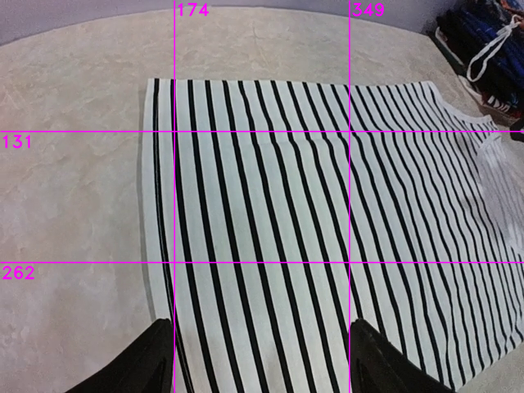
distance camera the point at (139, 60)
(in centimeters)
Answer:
28.4 centimetres
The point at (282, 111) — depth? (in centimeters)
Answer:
28.4 centimetres
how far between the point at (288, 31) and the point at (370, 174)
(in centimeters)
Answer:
23.8 centimetres
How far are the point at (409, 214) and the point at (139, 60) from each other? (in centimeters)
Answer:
34.9 centimetres
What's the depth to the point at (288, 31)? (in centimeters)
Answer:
35.3 centimetres
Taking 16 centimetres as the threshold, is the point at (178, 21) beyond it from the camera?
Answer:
Yes
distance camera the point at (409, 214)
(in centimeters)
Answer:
26.0 centimetres
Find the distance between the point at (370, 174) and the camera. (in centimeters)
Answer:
27.1 centimetres
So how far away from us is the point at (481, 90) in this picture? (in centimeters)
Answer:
37.2 centimetres
